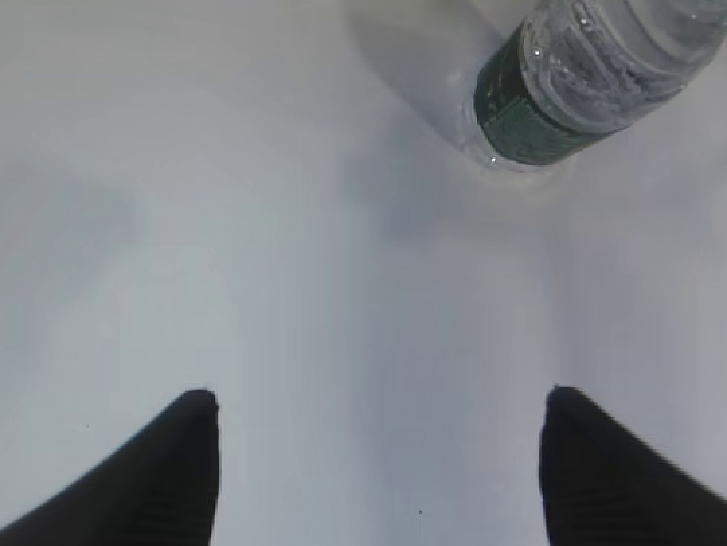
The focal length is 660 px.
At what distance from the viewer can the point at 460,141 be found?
33.3 centimetres

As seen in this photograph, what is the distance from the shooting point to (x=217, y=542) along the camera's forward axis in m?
0.301

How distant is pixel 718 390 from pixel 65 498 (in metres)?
0.345

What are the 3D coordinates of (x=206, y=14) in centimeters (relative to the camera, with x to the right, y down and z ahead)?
(-7.5, -12.4, 31.6)

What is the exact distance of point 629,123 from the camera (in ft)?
0.828

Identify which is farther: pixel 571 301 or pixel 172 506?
pixel 571 301

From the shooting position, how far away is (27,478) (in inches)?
11.42

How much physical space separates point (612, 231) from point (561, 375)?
7.9 centimetres

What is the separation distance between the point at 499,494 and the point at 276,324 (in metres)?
0.136

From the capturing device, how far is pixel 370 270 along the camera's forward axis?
32.1 centimetres

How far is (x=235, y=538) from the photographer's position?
0.302 metres

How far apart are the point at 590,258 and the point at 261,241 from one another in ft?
0.550

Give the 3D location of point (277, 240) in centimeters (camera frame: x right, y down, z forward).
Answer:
(-4.1, -1.6, 31.5)

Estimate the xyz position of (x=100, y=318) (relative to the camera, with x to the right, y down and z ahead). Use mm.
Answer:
(-118, 20, 299)

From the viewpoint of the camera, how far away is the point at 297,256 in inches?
12.43

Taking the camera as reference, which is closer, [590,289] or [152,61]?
[152,61]

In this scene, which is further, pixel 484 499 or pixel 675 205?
pixel 675 205

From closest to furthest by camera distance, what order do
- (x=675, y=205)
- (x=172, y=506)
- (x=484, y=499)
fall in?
(x=172, y=506) < (x=484, y=499) < (x=675, y=205)

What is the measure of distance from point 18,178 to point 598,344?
0.287 meters

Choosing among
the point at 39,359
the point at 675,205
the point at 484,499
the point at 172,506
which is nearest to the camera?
the point at 172,506

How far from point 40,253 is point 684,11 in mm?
269

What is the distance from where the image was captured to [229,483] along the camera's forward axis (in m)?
0.303

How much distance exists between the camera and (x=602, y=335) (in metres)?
0.338
